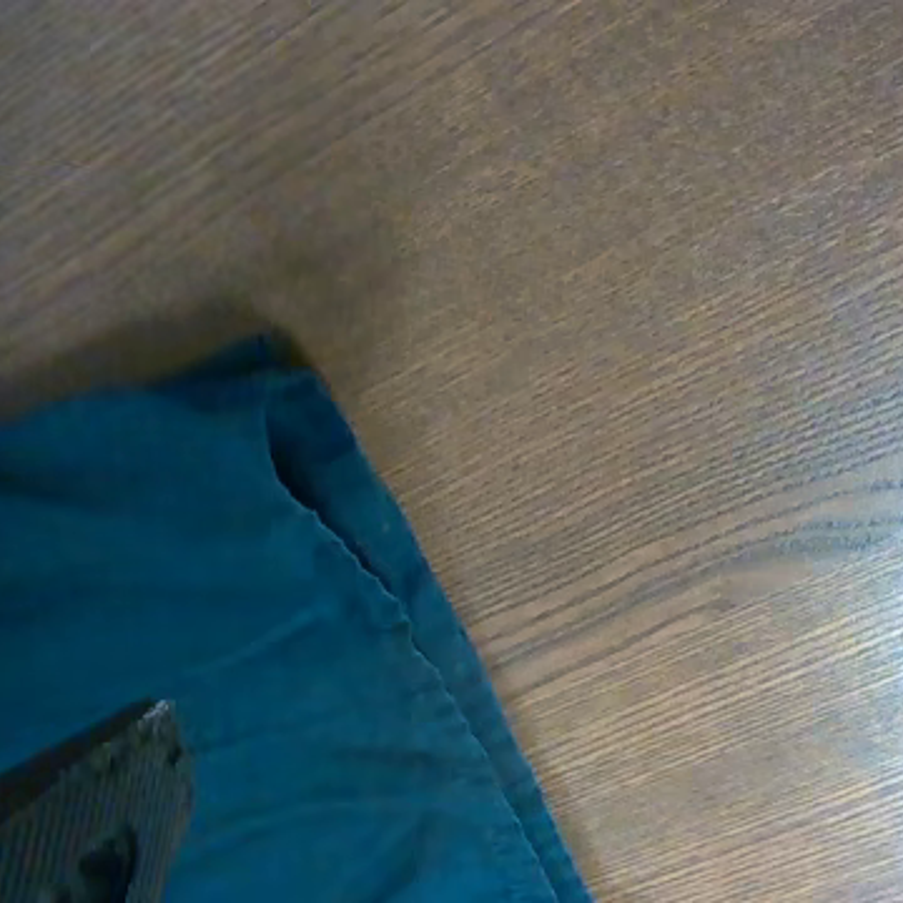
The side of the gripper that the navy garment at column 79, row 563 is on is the left.
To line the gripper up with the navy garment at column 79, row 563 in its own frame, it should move 0.16 m left and 0.07 m down.
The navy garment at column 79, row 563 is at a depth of 0.27 m.
